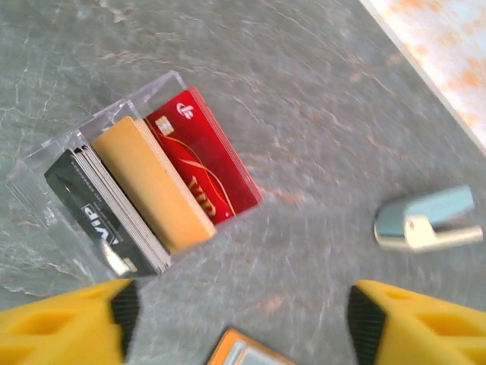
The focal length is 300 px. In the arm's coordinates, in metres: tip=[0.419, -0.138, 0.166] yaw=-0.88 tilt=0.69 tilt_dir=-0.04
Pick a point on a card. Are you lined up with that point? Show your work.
Card: at (184, 127)
Going straight down, the gripper lands at: (165, 248)
Offset right in the image ≈ 0.011 m
Offset up in the image ≈ 0.074 m
Image right, in the arm's axes = (cos(yaw), sin(yaw)) = (cos(-0.88), sin(-0.88)) = (0.637, -0.771)
Image up, in the arm's axes = (-sin(yaw), cos(yaw)) = (0.771, 0.637)
Move = offset right * image right + offset up * image up = 0.011 * (0.637, -0.771) + 0.074 * (0.771, 0.637) = (0.064, 0.039) m
Target = tip + move = (0.419, -0.138) + (0.064, 0.039) = (0.483, -0.099) m
Length of the move = sqrt(0.064^2 + 0.039^2) = 0.075 m
Lined up (within 0.02 m)? 0.075 >= 0.02, so no
